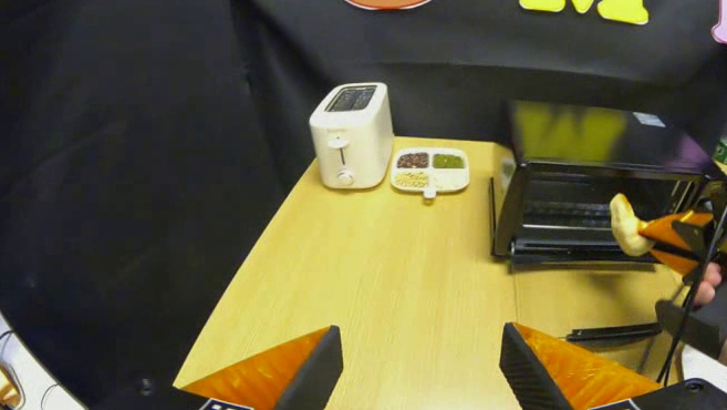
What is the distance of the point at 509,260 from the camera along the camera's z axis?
0.47 m

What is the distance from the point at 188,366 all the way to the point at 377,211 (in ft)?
1.32

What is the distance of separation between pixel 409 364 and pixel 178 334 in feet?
2.10

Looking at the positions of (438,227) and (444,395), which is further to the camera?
(438,227)

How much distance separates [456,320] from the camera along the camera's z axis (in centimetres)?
40.3

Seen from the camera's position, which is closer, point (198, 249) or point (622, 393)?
point (622, 393)

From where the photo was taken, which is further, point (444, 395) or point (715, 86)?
point (715, 86)

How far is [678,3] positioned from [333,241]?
3.243 ft

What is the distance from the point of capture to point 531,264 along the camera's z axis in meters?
0.45

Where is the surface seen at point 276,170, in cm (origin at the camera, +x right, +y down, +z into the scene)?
(-23.7, -10.2, 92.8)

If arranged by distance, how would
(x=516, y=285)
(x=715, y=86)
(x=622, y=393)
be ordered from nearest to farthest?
(x=622, y=393) < (x=516, y=285) < (x=715, y=86)

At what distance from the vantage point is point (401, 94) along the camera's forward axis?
31.26 inches

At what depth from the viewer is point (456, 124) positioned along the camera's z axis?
0.81 metres

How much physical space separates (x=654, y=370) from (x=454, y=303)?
0.933ft

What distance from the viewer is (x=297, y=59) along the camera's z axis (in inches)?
30.35

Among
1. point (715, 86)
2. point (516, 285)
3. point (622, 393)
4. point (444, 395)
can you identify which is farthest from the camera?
point (715, 86)

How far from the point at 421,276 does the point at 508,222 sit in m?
0.14

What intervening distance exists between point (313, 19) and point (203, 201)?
1.707ft

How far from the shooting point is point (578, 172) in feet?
1.12

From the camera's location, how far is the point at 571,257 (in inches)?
16.52

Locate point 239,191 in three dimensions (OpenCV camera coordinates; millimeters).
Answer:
(-307, -34, 834)

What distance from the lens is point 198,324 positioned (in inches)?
30.58

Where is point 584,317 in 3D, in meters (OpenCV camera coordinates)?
(0.271, 0.170, 0.363)
